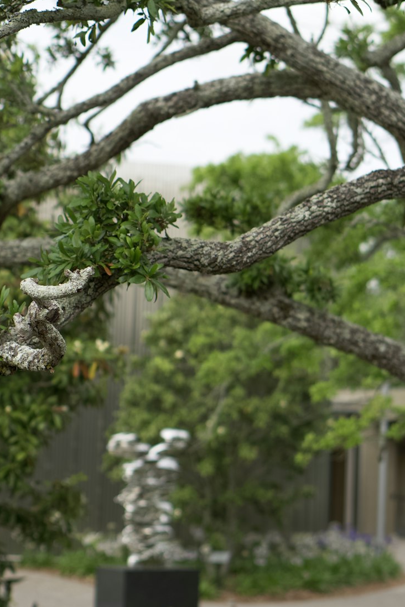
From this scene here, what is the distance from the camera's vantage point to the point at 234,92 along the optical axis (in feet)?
15.4

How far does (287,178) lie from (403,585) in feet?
23.9

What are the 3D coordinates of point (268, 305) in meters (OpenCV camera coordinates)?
(0.35, 0.01, 4.55)

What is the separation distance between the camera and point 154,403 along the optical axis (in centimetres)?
1425

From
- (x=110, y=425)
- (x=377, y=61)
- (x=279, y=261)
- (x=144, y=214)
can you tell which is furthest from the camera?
(x=110, y=425)

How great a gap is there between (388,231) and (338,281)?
3.75ft

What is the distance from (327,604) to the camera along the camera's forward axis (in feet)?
40.3

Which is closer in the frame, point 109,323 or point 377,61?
point 377,61

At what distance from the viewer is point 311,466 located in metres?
17.2

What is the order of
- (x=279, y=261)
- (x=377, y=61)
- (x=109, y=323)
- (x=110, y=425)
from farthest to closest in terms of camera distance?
1. (x=110, y=425)
2. (x=109, y=323)
3. (x=377, y=61)
4. (x=279, y=261)

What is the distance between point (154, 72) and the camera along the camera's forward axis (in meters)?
4.46

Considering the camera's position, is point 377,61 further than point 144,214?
Yes

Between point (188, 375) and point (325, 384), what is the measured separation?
625 cm

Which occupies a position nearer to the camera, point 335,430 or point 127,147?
point 127,147

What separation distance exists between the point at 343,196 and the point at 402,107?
4.32 feet

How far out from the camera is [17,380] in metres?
5.29

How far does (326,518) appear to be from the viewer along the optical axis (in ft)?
57.2

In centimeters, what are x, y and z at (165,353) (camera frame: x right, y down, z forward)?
(-61, 83, 1424)

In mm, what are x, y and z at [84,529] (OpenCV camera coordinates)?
(-2133, 4100, 15499)

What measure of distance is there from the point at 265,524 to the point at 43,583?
15.5 ft

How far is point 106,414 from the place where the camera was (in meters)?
16.2

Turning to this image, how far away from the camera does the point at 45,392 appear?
5.50 meters

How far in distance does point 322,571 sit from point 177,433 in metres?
4.26
